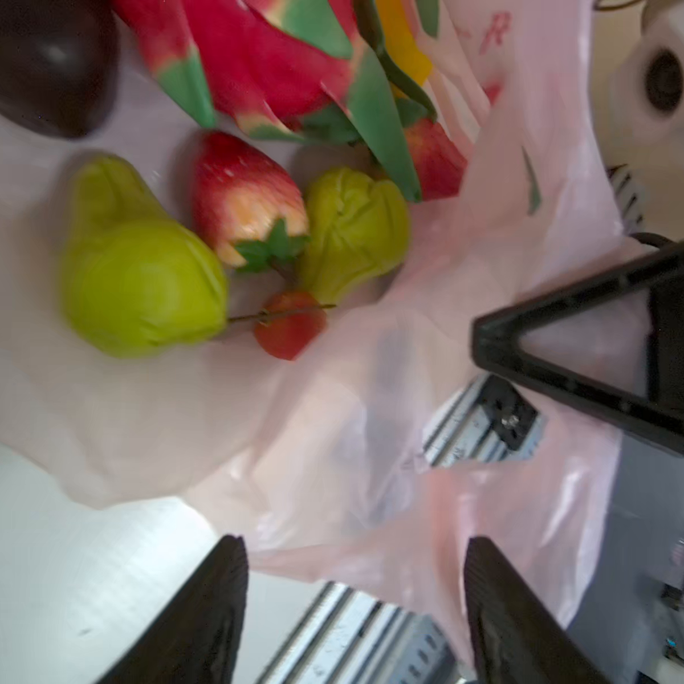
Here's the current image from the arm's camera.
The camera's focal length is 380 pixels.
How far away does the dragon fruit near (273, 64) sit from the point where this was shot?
Roughly 6.1 inches.
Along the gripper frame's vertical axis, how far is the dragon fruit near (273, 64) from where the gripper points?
Shift 4.4 inches up.
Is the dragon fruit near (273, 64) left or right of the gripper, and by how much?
Around 1.3 inches to the left.
